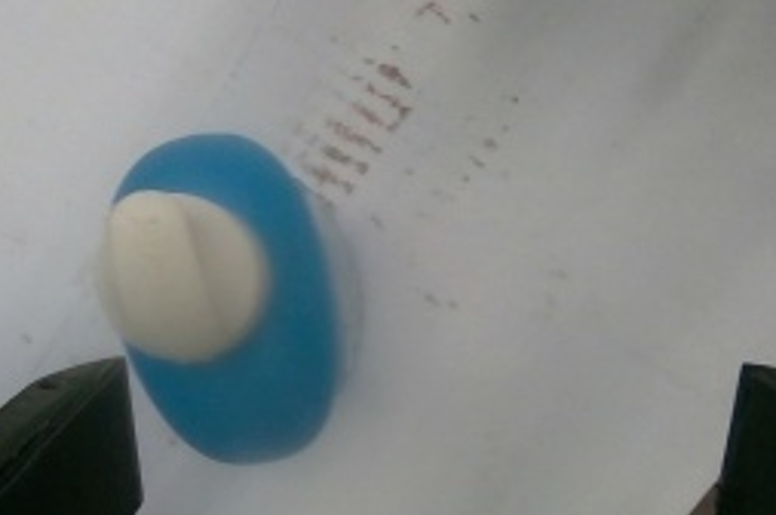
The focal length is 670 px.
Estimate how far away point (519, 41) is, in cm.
30.3
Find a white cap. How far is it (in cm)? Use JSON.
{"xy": [185, 268], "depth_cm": 12.2}
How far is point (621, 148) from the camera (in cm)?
30.6
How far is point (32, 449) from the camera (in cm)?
7.4
